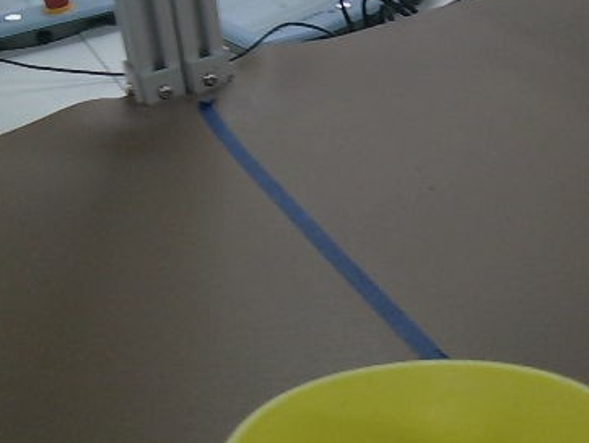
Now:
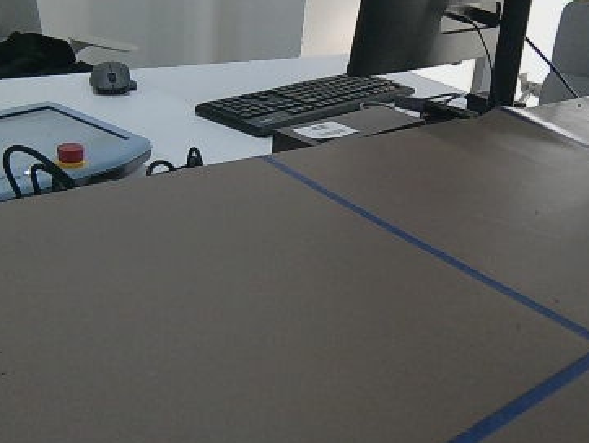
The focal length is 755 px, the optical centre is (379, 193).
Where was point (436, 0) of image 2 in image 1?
out of view
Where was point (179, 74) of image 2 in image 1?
out of view
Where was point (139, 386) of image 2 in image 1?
[561, 198]
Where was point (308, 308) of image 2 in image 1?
out of view
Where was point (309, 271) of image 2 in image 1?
out of view
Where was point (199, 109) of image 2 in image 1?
out of view
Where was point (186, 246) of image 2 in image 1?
[546, 63]
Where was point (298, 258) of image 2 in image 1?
out of view
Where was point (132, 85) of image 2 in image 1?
out of view
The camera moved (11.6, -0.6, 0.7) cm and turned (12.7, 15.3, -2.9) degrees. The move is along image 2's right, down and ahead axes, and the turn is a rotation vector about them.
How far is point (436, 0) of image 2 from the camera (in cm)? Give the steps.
Match in image 1: out of view, so can't triangulate
Depth ≈ 102.3 cm
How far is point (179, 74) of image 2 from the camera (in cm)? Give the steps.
Match in image 1: out of view, so can't triangulate
Depth ≈ 133.1 cm
